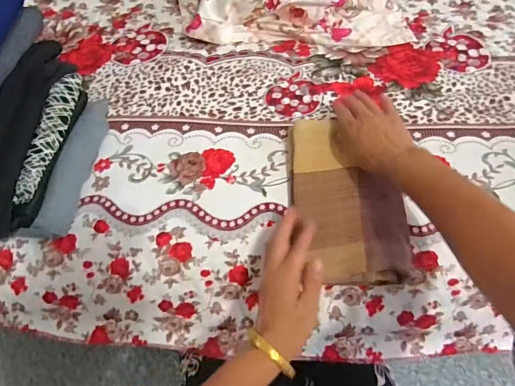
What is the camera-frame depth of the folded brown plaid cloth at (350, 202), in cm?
46.6
